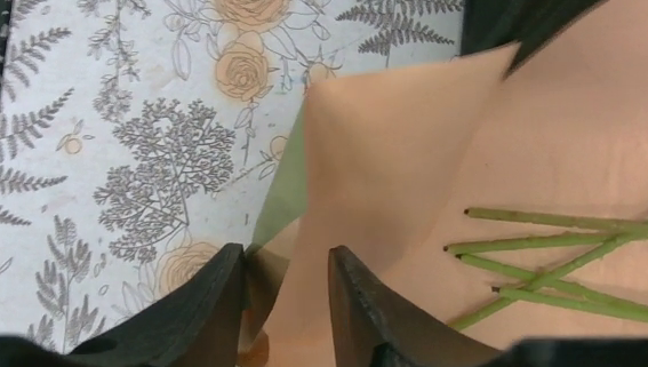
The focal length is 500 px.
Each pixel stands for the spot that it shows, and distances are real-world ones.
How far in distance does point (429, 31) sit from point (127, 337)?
0.734ft

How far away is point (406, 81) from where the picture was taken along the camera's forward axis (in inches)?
6.11

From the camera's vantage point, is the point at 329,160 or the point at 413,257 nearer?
the point at 329,160

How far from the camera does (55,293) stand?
0.23 meters

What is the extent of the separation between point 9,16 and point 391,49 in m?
0.19

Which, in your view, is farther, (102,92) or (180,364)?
(102,92)

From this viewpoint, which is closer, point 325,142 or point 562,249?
point 325,142

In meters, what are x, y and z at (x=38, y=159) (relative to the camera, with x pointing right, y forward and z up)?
(-0.140, 0.231, 0.012)

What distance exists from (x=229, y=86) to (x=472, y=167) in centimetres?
13.0

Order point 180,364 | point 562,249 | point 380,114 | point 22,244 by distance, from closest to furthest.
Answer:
point 180,364
point 380,114
point 22,244
point 562,249

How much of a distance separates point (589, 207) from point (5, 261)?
0.29 metres

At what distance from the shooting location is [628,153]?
26.6 cm

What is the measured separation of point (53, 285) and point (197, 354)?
0.18 metres

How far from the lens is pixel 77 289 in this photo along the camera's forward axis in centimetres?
23.2

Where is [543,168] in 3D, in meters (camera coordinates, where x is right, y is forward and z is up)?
(0.112, 0.261, 0.007)

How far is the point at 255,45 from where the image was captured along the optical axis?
0.807ft

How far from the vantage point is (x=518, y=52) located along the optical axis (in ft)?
0.47

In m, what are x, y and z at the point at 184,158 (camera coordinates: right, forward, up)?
(-0.069, 0.240, 0.012)

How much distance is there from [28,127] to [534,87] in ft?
0.83

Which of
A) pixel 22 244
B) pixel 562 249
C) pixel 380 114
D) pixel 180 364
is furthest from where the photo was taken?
pixel 562 249

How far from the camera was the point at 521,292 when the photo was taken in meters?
0.26

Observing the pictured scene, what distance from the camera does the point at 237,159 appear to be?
0.799 ft

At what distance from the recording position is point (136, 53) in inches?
9.38
